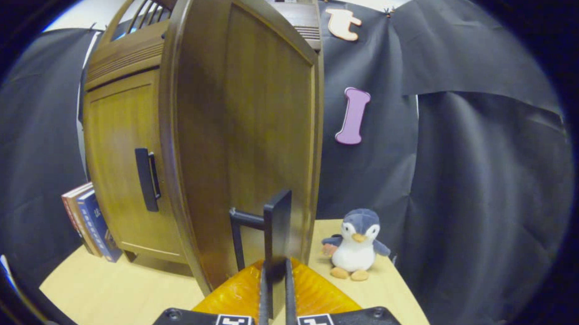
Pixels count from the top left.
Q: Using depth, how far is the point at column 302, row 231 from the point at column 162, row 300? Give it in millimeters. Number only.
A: 428
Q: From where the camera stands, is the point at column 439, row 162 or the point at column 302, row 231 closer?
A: point at column 302, row 231
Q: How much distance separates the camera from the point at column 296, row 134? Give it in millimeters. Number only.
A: 270
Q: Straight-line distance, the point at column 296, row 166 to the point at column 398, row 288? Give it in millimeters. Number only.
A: 489
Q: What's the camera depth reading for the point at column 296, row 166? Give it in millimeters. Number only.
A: 287
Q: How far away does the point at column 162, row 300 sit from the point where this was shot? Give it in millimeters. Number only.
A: 309
